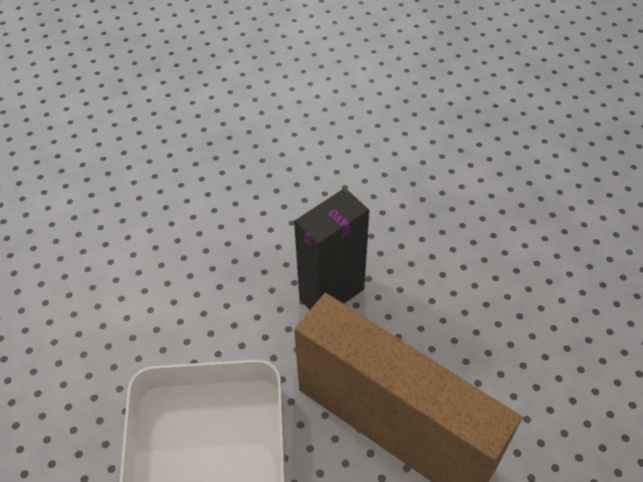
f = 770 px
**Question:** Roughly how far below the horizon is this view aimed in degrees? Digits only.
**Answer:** 55

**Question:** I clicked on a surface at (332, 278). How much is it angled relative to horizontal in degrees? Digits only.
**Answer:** 90

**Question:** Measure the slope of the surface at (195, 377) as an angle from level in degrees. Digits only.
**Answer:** 90

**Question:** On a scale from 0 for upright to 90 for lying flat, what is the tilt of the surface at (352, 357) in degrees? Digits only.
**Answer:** 90

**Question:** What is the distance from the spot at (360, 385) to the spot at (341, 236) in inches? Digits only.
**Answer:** 5

